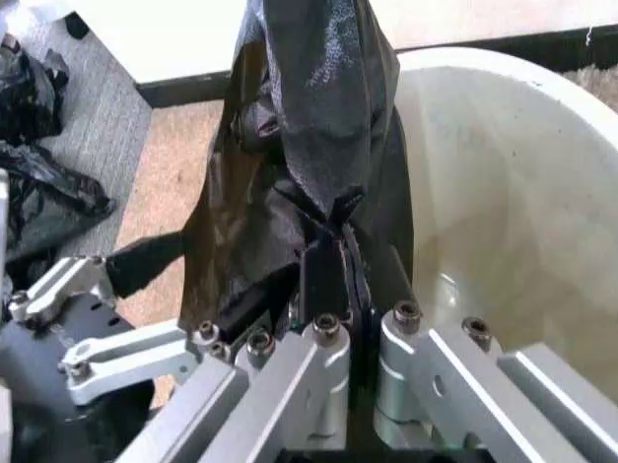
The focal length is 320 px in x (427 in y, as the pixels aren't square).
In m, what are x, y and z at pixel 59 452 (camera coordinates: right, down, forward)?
(-0.091, 0.061, 0.115)

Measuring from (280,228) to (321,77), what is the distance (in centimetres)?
4.9

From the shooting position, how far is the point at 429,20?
44.8cm

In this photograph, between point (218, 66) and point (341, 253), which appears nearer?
point (341, 253)

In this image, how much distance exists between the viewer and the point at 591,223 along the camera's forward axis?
203mm

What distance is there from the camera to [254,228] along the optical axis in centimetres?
14.7

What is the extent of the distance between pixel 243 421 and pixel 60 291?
0.15 m

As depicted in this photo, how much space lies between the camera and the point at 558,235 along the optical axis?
0.757 ft

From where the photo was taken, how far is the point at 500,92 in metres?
0.21

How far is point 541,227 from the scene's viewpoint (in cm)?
24.1

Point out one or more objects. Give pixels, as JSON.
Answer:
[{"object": "trash bin", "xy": [507, 223]}]

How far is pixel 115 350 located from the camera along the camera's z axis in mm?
124

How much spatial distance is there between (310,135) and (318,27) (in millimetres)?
32

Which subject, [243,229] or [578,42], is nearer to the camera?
[243,229]

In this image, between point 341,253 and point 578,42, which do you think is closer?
point 341,253

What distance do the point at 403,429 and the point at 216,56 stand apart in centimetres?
60.0

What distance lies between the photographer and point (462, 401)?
6.7 centimetres

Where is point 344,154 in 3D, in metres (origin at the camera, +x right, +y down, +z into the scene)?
(0.014, -0.023, 0.128)
